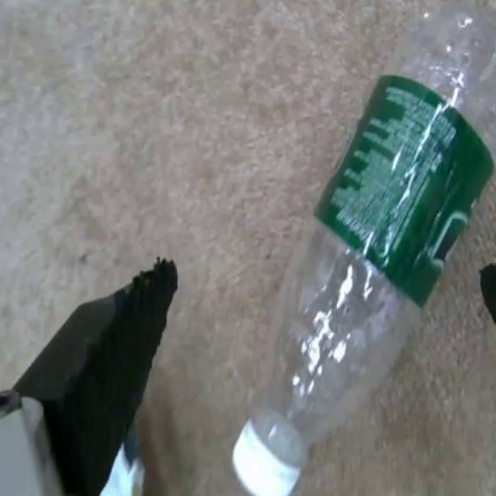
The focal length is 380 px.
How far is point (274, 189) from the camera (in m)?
0.23
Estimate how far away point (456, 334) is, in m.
0.20
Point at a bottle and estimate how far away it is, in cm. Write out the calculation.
Position in the image: (435, 126)
Edges: (311, 226), (433, 286)
Size in pixels = √((433 - 311)² + (286 - 226)²) = 136 px
True size ≈ 5.6 cm
Depth = focal length · true size / size in pixels = 380 · 5.6 / 136 = 15.6 cm
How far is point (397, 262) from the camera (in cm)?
15.1
